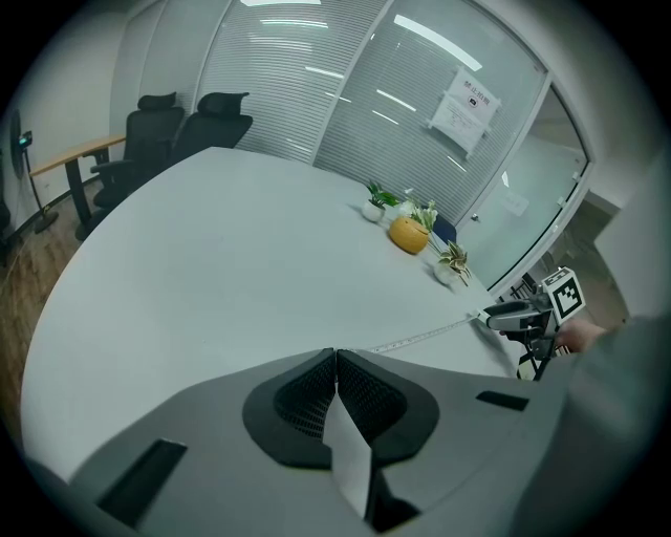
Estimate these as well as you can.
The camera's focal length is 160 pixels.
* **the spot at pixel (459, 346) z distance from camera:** 0.198 m.
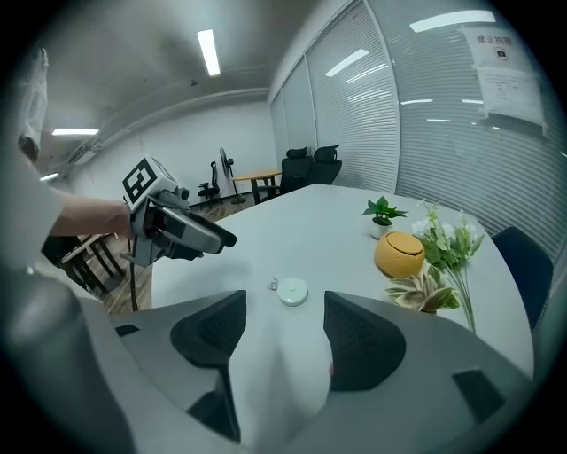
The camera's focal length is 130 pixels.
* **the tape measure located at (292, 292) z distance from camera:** 0.212 m.
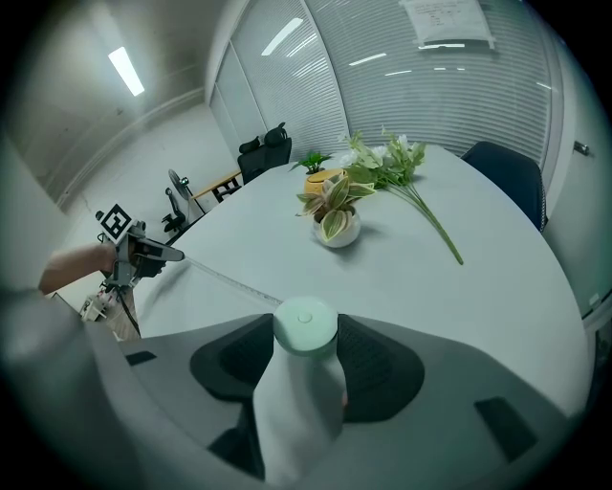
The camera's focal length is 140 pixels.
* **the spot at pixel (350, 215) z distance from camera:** 0.149 m.
